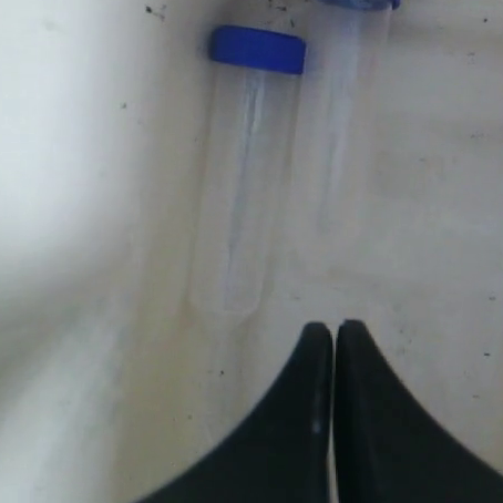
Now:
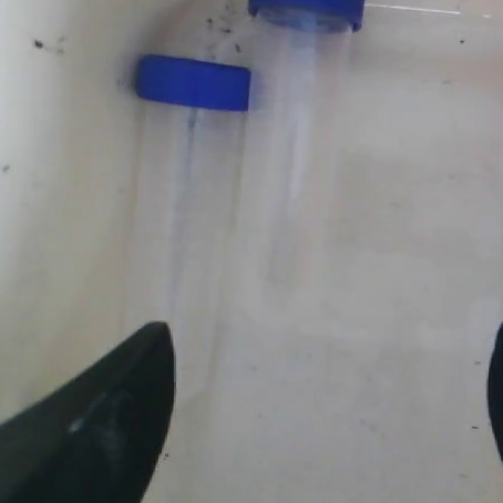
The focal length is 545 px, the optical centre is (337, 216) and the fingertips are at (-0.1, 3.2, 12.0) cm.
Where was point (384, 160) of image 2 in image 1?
[417, 121]
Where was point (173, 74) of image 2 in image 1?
[242, 42]
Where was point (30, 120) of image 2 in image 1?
[140, 71]
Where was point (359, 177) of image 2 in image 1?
[395, 136]
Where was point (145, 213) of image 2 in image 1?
[214, 160]
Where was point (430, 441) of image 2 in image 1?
[446, 365]
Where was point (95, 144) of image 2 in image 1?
[180, 97]
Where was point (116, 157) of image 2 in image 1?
[194, 111]
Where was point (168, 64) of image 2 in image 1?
[238, 34]
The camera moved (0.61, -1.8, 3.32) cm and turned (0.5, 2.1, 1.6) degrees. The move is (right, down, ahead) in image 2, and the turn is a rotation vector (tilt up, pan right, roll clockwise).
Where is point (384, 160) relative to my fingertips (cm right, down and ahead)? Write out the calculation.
In image 1: (417, 121)
Lens distortion: small
Without the rotation = (417, 121) rotated by (-0.5, -2.1, -1.6) degrees = (394, 124)
Disparity in y = 124 - 160 = -36 px
Pixels from centre = 124 - 216 = -92 px
Depth = (focal length * move down - pixels from centre * move ahead) / disparity = (545 * (-1.8) - (-92) * 3.32) / (-36) = (-981 - (-305.44)) / (-36) = -675.56 / (-36) = 18.8 cm
Right of the camera = (x - centre x) * depth / focal length = (384 - 337) * 18.8 / 545 = 1.6 cm
Down from the camera = (y - centre y) * depth / focal length = (160 - 216) * 18.8 / 545 = -1.9 cm
Offset = (right, down, depth) - fingertips = (1.6, -1.9, 18.8) - (-0.1, 3.2, 12.0) = (1.7, -5.1, 6.8) cm
If I closed now, would that point be between the fingertips? no
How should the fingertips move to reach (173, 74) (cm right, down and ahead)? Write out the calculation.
In image 1: (242, 42)
Lens distortion: small
Without the rotation = (242, 42) rotated by (-0.5, -2.1, -1.6) degrees = (217, 49)
Disparity in x = 217 - 173 = 44 px
Pixels from centre = 217 - 337 = -120 px
Depth = (focal length * move right - pixels from centre * move ahead) / disparity = (545 * 0.61 - (-120) * 3.32) / 44 = (332.45 - (-398.4)) / 44 = 730.85 / 44 = 16.6 cm
Right of the camera = (x - centre x) * depth / focal length = (173 - 337) * 16.6 / 545 = -5.0 cm
Down from the camera = (y - centre y) * depth / focal length = (74 - 216) * 16.6 / 545 = -4.3 cm
Offset = (right, down, depth) - fingertips = (-5.0, -4.3, 16.6) - (-0.1, 3.2, 12.0) = (-4.9, -7.5, 4.6) cm
If I closed now, would that point be between the fingertips? no
